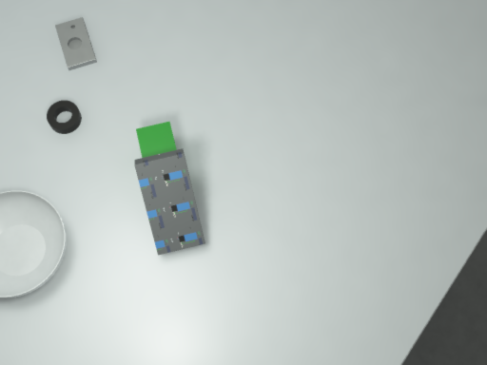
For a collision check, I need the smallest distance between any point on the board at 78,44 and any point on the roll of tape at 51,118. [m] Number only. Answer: 0.07
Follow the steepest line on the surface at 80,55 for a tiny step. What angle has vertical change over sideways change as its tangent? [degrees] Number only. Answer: 0
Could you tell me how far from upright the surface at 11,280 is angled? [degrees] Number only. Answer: 64
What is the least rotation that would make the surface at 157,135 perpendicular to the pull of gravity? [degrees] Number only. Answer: 0
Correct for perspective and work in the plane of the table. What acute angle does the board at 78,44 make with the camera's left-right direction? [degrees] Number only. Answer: 71
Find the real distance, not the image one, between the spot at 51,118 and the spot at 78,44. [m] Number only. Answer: 0.16
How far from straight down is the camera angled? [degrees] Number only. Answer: 21
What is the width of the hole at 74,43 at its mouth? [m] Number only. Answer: 0.03
